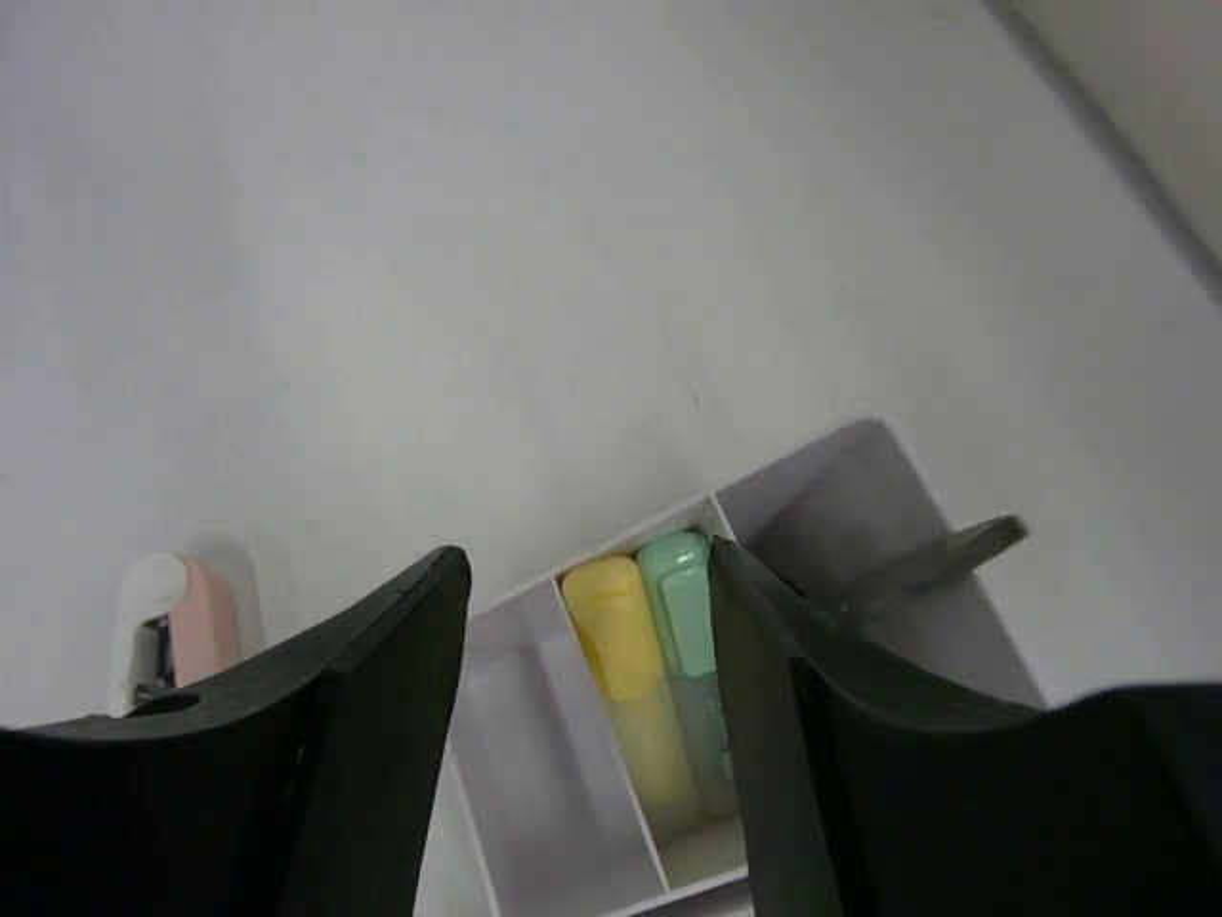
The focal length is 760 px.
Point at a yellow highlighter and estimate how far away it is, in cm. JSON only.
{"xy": [604, 591], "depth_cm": 21.8}
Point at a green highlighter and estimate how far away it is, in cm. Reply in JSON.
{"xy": [673, 564], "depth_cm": 22.4}
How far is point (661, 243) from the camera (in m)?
0.384
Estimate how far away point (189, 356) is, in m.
0.356
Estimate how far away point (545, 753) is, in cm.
29.0
